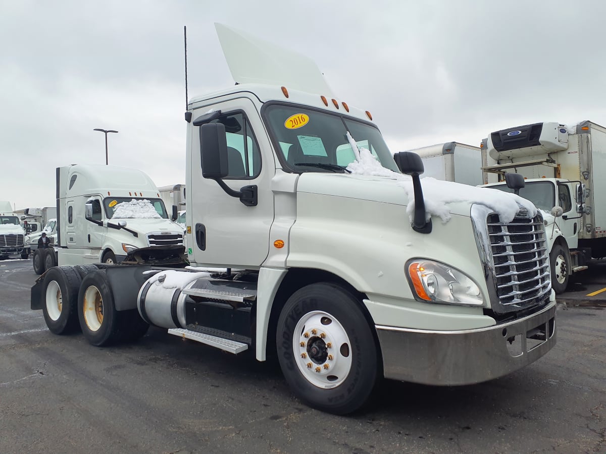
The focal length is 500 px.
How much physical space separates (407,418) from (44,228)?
2622cm

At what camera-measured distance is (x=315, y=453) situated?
10.9 ft

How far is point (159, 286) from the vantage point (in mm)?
5820

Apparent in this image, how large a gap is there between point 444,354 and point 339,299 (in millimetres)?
847

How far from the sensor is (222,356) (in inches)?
229

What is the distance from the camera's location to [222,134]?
4.25 metres

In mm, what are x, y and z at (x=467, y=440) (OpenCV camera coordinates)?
(1128, 1468, 3461)

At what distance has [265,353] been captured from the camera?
14.2 ft

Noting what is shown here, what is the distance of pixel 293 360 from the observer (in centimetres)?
409

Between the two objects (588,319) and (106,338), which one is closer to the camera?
(106,338)

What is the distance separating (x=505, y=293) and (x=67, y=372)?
4410mm

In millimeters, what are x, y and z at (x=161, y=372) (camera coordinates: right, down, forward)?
(-1473, 1515, 5242)

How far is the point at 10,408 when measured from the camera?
4273mm

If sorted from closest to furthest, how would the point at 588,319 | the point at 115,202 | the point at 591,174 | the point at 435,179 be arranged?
the point at 435,179 → the point at 588,319 → the point at 591,174 → the point at 115,202

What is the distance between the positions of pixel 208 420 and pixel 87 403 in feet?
4.00

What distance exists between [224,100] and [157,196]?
32.3 feet

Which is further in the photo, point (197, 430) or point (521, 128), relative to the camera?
point (521, 128)

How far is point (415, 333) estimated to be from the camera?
3.42m

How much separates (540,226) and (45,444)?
4205 mm

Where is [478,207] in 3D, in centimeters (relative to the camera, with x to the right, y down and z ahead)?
(124, -14, 354)

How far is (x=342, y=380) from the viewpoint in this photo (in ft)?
12.4

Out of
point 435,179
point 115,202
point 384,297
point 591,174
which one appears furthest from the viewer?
point 115,202

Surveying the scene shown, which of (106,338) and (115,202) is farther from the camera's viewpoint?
(115,202)
